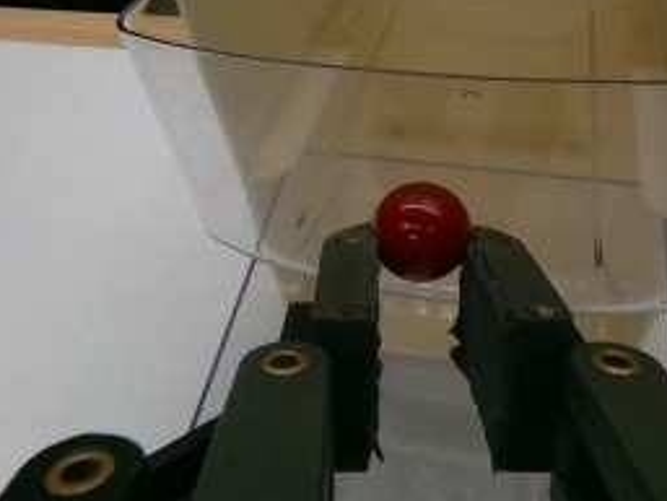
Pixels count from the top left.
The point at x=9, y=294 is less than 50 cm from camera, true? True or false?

true

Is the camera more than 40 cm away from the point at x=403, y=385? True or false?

false

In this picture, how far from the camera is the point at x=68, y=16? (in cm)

around 54.1 cm

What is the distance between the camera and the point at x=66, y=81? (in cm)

around 43.0 cm

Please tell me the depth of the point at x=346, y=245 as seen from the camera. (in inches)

around 3.9 in

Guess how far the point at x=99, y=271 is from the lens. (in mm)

around 297 mm

